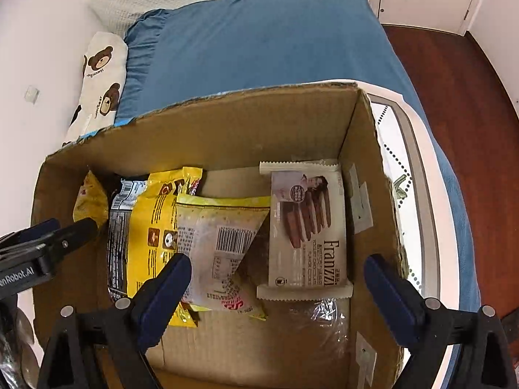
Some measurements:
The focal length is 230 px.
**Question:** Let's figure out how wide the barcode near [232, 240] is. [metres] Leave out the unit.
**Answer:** 0.026

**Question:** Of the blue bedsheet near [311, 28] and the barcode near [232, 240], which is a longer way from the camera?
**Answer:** blue bedsheet

